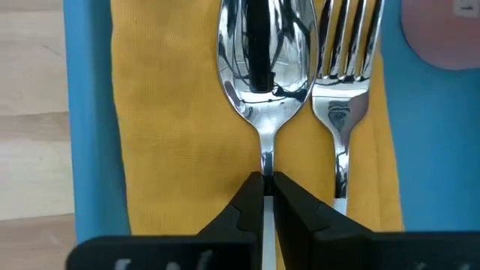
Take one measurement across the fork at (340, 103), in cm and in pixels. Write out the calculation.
True span ≈ 2.6 cm
Opposite edges: (312, 99), (367, 108)
Span in pixels = √((367 - 312)² + (108 - 99)²) = 56 px
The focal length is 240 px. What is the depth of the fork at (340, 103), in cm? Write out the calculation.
Distance = focal length · true span / span in pixels = 240 · 2.6 / 56 = 11.1 cm
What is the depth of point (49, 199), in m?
0.121
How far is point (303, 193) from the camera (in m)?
0.081
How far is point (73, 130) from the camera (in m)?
0.112
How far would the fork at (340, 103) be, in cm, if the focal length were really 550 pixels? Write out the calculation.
Distance = focal length · true span / span in pixels = 550 · 2.6 / 56 = 25.5 cm
